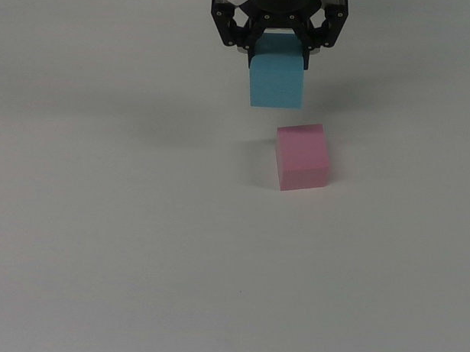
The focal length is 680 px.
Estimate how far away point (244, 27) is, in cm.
74.2
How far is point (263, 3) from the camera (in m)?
0.650
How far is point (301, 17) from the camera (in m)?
0.698
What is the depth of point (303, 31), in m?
0.710
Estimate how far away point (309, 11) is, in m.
0.691
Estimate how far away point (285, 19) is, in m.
0.702
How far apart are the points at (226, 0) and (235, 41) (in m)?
0.054
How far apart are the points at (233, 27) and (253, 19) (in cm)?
4.1
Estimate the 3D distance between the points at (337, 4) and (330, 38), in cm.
4.5
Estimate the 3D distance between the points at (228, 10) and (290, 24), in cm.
6.5
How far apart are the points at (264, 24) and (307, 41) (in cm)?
5.7
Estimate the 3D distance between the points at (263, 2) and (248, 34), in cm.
7.1
